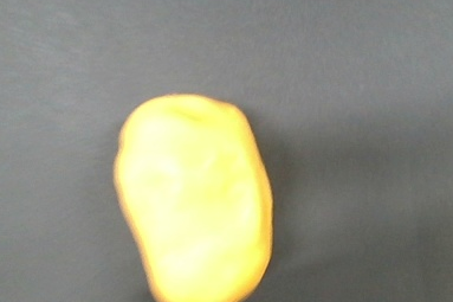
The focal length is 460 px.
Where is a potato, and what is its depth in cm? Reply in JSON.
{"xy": [196, 207], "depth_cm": 18.2}
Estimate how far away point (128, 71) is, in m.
0.207
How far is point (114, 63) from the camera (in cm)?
20.6
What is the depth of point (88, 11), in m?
0.201
